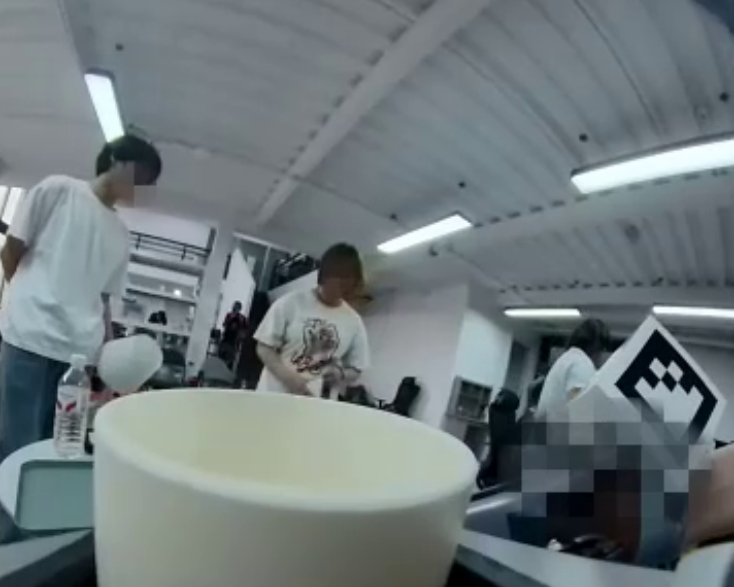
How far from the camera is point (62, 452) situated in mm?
364

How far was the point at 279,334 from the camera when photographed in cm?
131.8

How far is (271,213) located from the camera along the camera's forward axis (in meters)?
3.920

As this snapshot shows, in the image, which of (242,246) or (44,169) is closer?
(44,169)

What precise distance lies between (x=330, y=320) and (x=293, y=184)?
93.29 inches

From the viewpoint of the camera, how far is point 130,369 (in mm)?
807

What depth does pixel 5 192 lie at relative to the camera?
3.008 m

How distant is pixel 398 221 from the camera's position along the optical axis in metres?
3.951

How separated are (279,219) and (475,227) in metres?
2.454

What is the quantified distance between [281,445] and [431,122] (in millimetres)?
2746

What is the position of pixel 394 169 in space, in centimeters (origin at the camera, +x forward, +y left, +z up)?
(306.3, -28.7, 115.0)

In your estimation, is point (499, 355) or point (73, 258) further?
point (499, 355)

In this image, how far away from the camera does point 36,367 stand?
0.543 meters

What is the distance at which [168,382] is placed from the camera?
285.4 cm

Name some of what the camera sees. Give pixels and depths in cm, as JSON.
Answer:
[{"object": "cup", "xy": [279, 577], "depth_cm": 3.3}]

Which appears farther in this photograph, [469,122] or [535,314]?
[535,314]

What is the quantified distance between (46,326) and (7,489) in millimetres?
584

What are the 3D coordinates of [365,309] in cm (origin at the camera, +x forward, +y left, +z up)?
(630.6, 1.4, -31.7)
